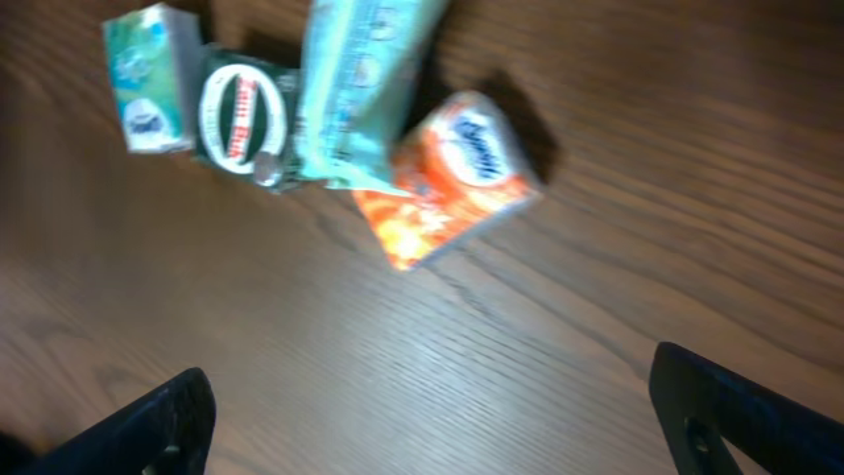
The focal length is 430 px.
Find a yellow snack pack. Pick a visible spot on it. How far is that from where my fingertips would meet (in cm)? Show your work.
Where the fingertips would meet: at (417, 393), depth ≈ 9.5 cm
Yellow snack pack: at (462, 170), depth ≈ 17.5 cm
Ahead = object depth − fingertip depth = 17.5 − 9.5 = 8.0 cm
Right of the fingertips ≈ 1.8 cm
Down from the fingertips ≈ -6.1 cm
Distance = √(ahead² + right² + down²) = √(8.0² + 1.8² + (-6.1)²) = 10.2 cm
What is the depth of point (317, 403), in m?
0.276
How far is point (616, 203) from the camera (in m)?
0.184
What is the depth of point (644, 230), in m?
0.182
